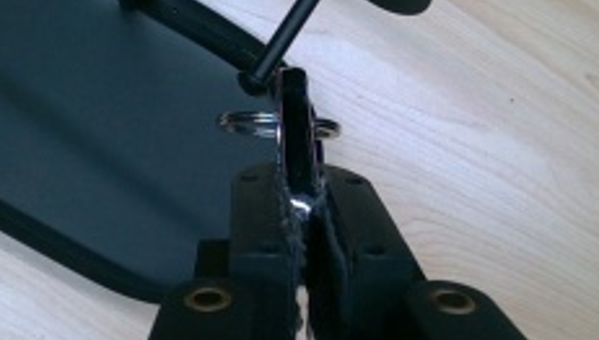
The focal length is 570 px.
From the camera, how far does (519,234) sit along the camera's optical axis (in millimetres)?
351

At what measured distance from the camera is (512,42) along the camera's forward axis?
36.1cm

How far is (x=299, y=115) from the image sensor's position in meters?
0.111

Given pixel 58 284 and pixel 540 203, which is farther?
pixel 540 203

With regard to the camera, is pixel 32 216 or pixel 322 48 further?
pixel 322 48

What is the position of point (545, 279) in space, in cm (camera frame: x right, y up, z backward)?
(14.8, -6.6, -35.1)

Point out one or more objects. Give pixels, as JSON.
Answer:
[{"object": "end peg", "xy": [291, 27]}, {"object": "metal key ring", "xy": [273, 120]}]

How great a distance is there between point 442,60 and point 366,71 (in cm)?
4.7

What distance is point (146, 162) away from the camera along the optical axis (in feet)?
1.031

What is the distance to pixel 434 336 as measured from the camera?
0.067 meters

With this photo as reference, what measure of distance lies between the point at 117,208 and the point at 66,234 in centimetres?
3.2

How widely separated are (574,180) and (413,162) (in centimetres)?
10.2

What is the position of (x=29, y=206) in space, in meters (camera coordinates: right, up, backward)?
(-0.151, -0.020, -0.302)

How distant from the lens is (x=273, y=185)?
0.332ft

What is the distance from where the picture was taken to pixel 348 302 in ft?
0.257

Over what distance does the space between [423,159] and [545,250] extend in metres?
0.093

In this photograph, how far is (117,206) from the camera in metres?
0.310

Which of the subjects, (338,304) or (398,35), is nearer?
(338,304)
